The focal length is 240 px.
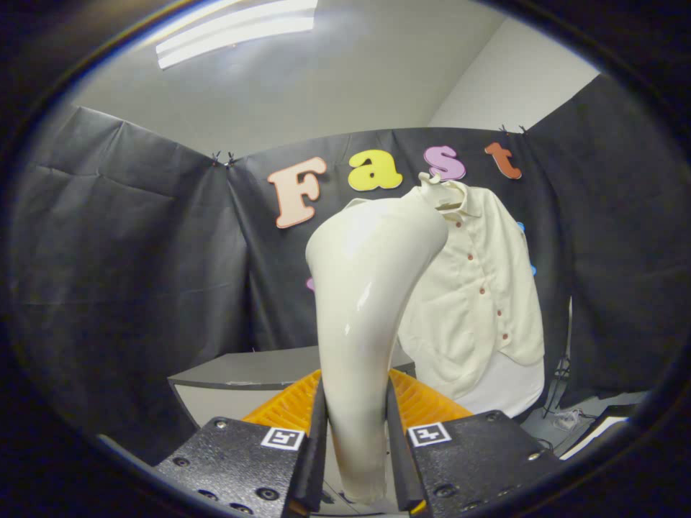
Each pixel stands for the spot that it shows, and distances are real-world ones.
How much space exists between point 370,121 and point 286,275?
2.109m

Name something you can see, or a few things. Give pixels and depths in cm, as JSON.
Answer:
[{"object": "grey table", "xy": [237, 370], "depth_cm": 43.8}, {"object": "cream shirt", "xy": [486, 288], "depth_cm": 48.0}, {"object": "cream garment steamer", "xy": [363, 302], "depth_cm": 10.5}]

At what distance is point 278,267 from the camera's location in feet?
2.901

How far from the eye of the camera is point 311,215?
2.989ft

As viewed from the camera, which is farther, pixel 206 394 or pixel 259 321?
pixel 259 321

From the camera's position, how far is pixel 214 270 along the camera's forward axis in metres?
0.796

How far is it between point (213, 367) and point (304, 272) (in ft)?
1.692

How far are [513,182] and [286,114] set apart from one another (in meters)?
1.912

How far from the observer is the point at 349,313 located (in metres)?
0.105

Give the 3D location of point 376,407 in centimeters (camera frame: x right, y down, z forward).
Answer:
(1.4, 8.6, 9.6)

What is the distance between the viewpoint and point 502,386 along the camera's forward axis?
399mm

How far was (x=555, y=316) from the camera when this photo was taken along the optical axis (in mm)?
716

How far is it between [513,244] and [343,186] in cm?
68.5

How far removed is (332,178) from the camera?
3.096 ft

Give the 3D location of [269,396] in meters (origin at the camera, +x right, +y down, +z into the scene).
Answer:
(-0.141, 0.280, 0.341)

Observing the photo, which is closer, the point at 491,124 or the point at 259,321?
the point at 259,321

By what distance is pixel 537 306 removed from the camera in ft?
1.480

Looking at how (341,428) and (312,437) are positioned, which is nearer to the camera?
(312,437)
